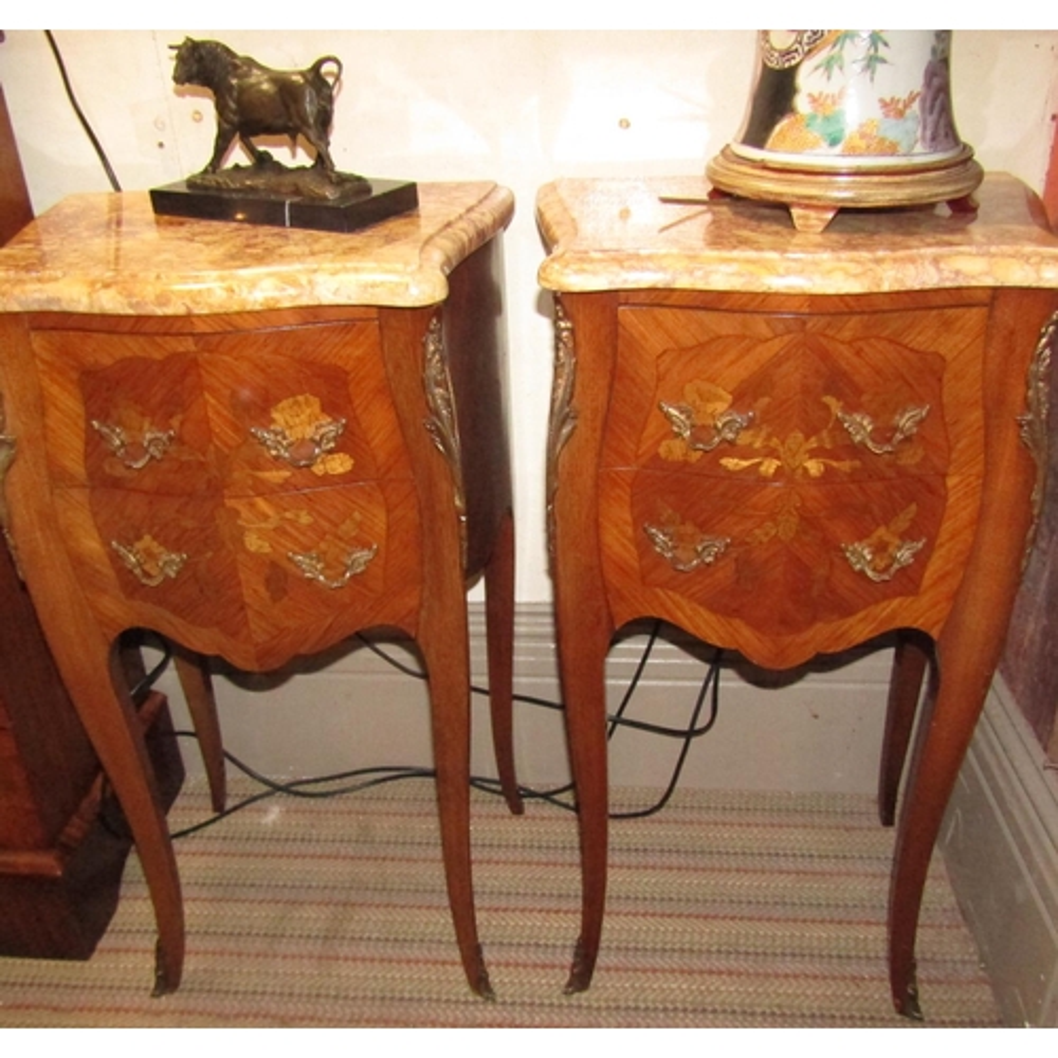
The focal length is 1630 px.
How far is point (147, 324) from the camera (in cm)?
146.2
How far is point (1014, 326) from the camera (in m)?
1.443
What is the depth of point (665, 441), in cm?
151.7
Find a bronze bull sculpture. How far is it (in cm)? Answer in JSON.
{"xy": [261, 100], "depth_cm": 160.1}
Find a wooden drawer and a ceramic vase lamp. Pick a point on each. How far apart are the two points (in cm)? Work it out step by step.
Wooden drawer: at (216, 407), depth ~ 149.8 cm
Ceramic vase lamp: at (849, 125), depth ~ 149.6 cm
Gap across the image ~ 63.6 cm
Depth gap = 149.8 - 149.6 = 0.2 cm
Straight-line distance = sqrt(gap across the image**2 + depth gap**2) = sqrt(63.6**2 + 0.2**2) = 63.6 cm
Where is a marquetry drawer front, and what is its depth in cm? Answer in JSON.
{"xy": [798, 392], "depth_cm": 147.5}
